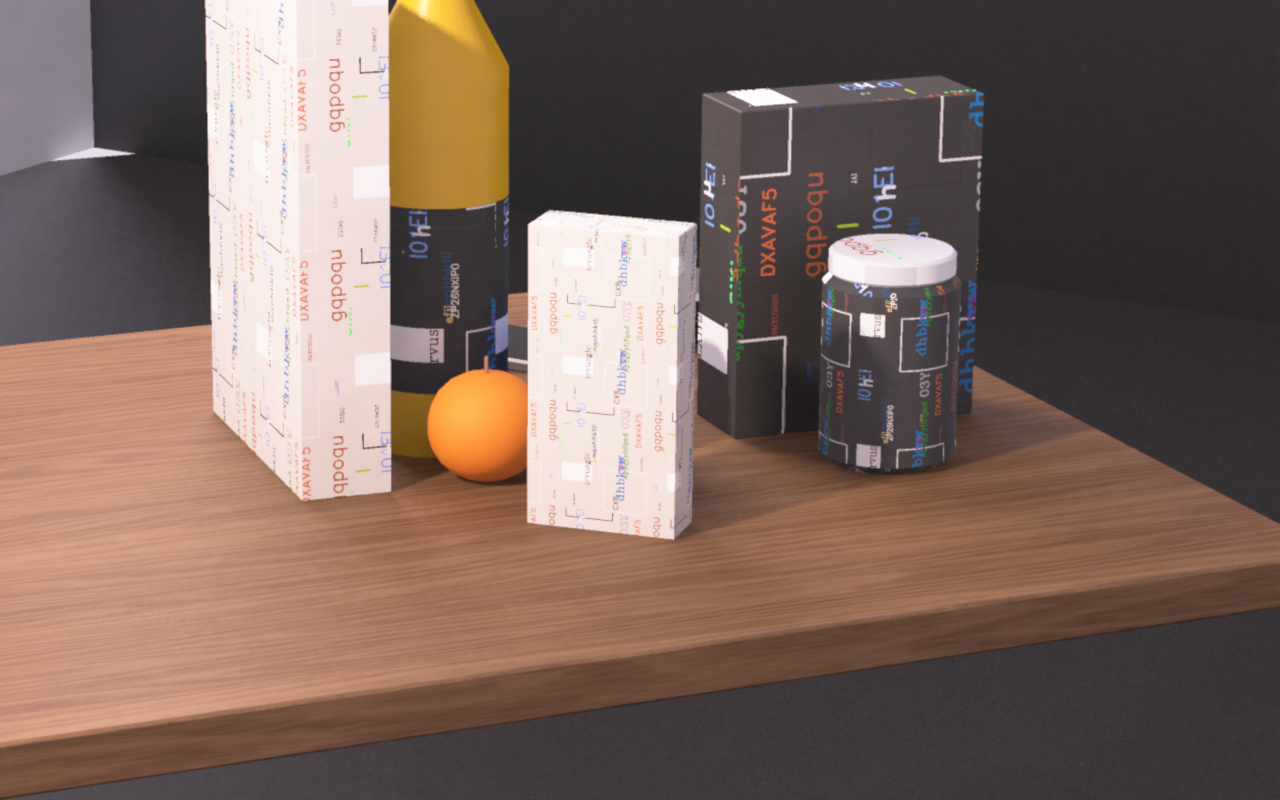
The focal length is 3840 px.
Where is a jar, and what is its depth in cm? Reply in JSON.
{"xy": [889, 354], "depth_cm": 228.5}
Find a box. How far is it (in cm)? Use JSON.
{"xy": [806, 202], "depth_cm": 235.3}
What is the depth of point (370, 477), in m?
2.258
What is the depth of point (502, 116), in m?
2.302
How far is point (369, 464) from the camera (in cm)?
225.6
